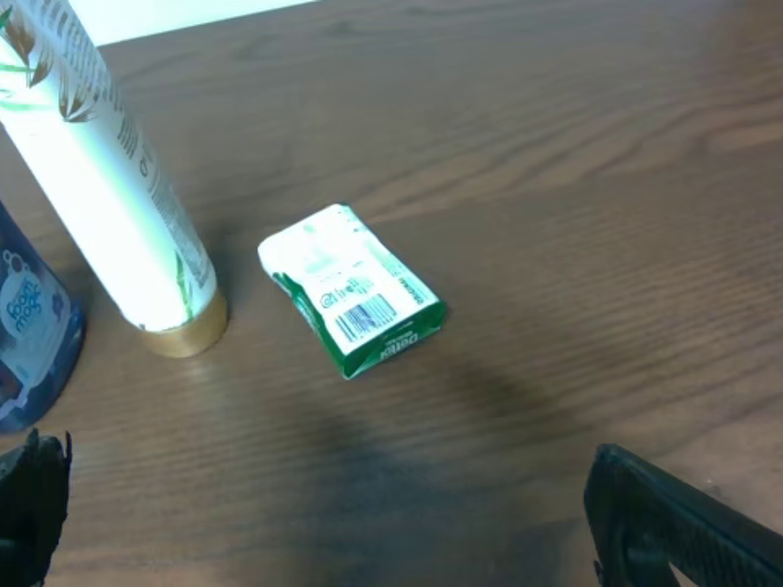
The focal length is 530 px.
**Question:** how much distance between gripper fingers and the gold cap
**Answer:** 17.8 cm.

